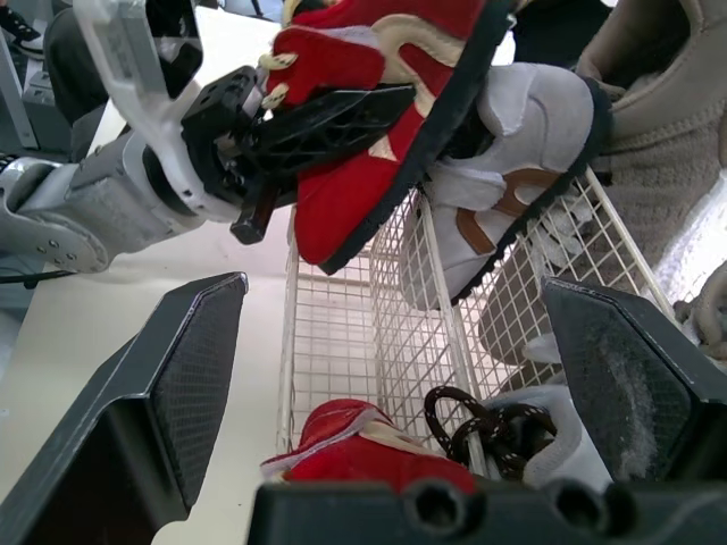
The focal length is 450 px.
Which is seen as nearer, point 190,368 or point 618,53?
point 190,368

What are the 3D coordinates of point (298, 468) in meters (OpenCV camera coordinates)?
(-0.023, 0.065, 0.147)

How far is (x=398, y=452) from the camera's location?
135mm

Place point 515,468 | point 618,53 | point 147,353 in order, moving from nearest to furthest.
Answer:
point 147,353, point 515,468, point 618,53

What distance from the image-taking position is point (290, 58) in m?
0.18

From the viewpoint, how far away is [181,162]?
201 mm

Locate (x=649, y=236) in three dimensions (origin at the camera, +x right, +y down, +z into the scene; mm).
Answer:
(138, -18, 212)

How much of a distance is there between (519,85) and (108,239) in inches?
9.35

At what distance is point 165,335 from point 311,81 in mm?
139

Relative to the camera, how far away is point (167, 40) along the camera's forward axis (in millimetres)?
174

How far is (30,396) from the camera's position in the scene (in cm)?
26.8

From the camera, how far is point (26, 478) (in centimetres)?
5.4

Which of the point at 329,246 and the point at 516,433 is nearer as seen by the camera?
the point at 516,433

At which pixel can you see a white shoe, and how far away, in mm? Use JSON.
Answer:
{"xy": [511, 170], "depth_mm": 210}

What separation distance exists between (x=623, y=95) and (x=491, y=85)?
0.212 ft

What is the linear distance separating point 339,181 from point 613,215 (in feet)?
0.41

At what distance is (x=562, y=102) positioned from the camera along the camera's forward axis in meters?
0.20

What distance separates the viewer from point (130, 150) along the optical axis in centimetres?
22.1
